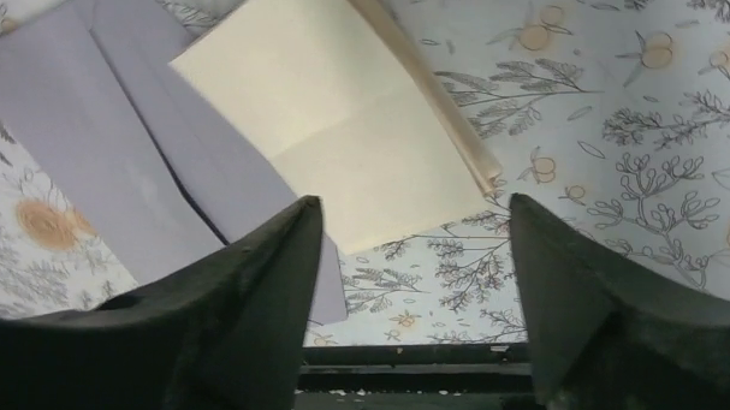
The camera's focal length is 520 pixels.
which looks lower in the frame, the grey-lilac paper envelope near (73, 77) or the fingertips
the fingertips
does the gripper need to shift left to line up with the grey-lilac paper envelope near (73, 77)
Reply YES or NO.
YES
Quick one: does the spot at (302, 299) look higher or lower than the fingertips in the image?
lower
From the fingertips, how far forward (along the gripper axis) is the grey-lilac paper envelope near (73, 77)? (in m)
roughly 0.11m
